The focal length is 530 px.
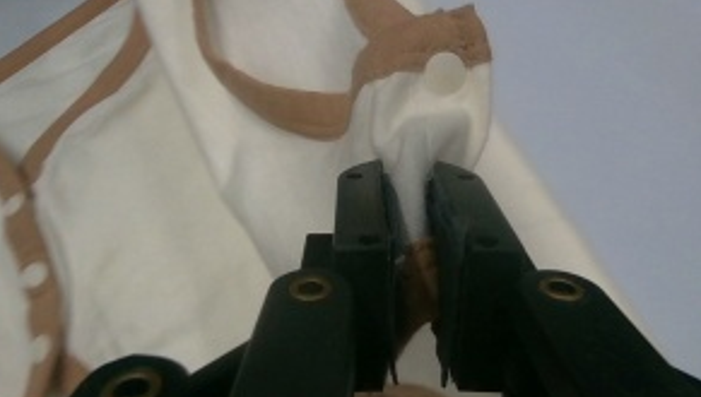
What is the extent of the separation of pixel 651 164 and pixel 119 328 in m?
0.226

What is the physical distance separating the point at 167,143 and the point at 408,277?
0.154 meters

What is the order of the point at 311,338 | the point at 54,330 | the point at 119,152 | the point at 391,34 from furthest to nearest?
the point at 119,152 > the point at 54,330 > the point at 391,34 > the point at 311,338

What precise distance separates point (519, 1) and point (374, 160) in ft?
0.665

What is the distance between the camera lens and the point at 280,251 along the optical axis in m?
0.132

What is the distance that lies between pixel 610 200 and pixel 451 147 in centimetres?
14.4

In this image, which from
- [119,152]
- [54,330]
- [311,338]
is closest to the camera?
[311,338]

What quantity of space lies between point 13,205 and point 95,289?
4.6cm

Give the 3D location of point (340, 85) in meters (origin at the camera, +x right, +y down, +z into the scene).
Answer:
(-0.002, -0.027, 0.124)

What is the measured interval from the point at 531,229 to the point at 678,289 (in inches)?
2.40

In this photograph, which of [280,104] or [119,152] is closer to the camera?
[280,104]

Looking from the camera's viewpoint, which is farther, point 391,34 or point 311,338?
point 391,34

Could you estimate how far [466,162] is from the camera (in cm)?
11.2

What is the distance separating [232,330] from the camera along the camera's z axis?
18.4cm

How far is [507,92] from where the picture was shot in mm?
240

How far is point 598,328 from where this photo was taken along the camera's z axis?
0.207 feet

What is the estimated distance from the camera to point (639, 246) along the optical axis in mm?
212

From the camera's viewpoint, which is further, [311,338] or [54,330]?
[54,330]

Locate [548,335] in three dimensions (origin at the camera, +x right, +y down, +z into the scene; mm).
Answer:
(23, 16, 62)

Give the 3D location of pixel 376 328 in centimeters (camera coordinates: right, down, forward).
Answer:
(0.4, 1.9, 7.7)

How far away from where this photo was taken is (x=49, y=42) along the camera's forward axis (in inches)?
9.09

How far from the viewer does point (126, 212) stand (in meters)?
0.199

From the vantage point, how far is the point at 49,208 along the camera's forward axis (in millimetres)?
195
